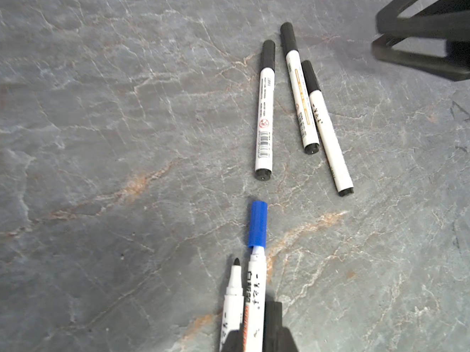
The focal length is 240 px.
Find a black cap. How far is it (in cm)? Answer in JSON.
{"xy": [289, 43], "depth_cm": 24.8}
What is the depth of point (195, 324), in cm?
16.1
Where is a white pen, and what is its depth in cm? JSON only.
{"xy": [331, 145], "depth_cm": 23.3}
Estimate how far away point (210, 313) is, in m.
0.17
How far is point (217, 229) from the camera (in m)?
0.18
